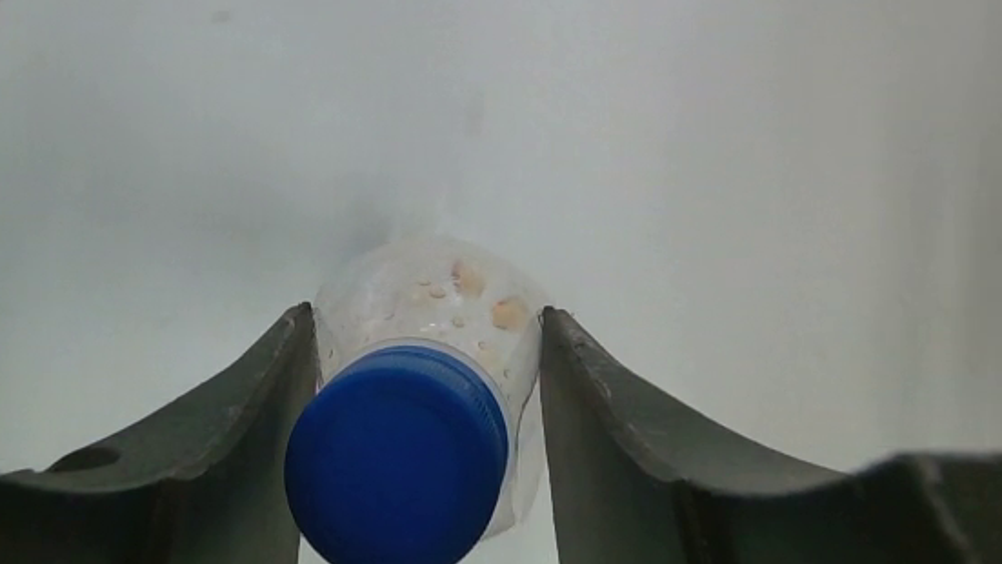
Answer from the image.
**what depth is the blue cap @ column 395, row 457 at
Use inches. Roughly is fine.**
4in

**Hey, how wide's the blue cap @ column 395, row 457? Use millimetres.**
33mm

